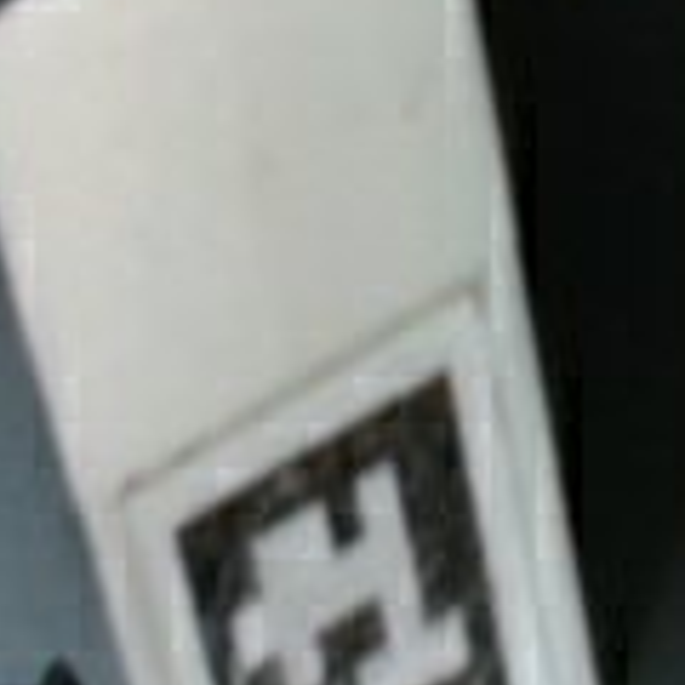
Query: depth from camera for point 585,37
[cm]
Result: Its depth is about 8.4 centimeters.
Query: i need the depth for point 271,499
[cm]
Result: Around 6.2 centimeters.
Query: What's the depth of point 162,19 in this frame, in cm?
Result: Roughly 5.6 centimeters from the viewpoint.
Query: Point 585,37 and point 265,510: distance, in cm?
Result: About 4.2 centimeters apart.
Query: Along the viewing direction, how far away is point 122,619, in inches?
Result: Roughly 2.5 inches.
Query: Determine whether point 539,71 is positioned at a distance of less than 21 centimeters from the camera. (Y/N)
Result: Y.
